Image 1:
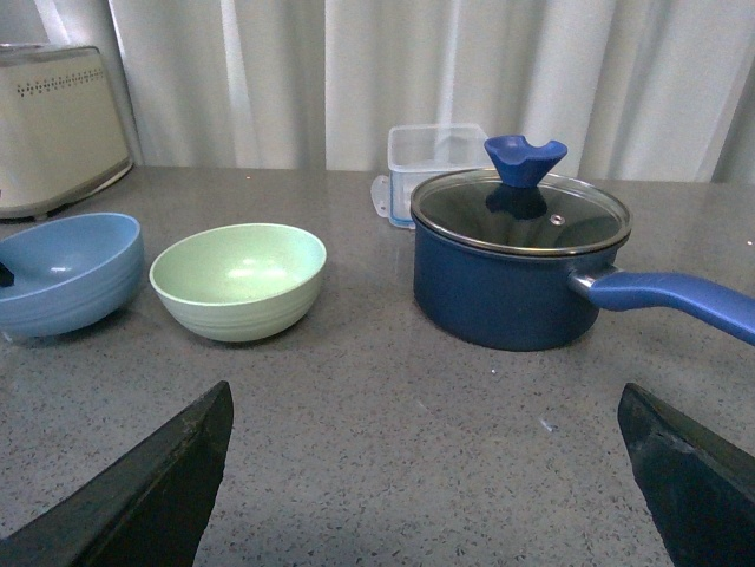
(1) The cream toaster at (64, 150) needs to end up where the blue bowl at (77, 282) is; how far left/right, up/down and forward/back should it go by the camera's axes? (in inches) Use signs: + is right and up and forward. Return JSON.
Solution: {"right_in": 7.5, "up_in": -6.8, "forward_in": -10.6}
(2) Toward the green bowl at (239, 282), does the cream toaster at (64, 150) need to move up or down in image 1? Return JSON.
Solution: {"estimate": "down"}
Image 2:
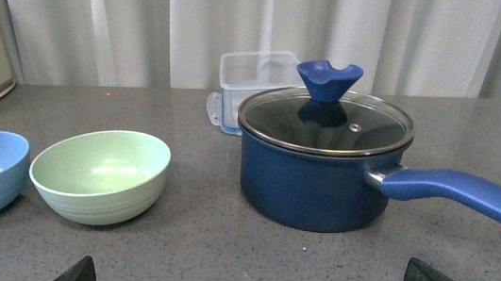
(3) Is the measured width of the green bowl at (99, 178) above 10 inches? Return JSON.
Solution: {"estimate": false}
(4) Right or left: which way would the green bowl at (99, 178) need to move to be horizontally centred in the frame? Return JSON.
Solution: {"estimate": "right"}
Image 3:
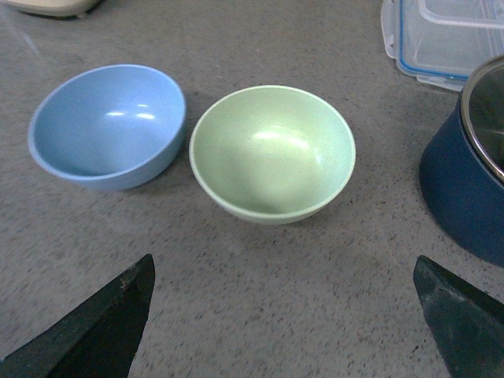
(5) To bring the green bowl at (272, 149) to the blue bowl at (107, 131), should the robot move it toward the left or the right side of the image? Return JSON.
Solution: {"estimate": "left"}
